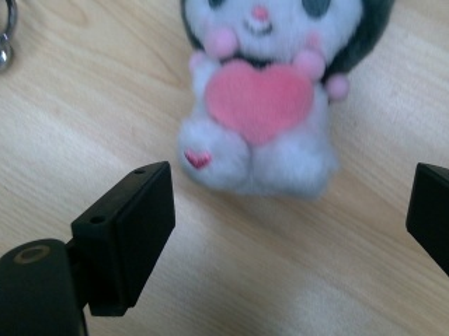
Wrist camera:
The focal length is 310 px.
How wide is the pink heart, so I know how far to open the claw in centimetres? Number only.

2.1

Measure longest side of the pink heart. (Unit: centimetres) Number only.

3.0

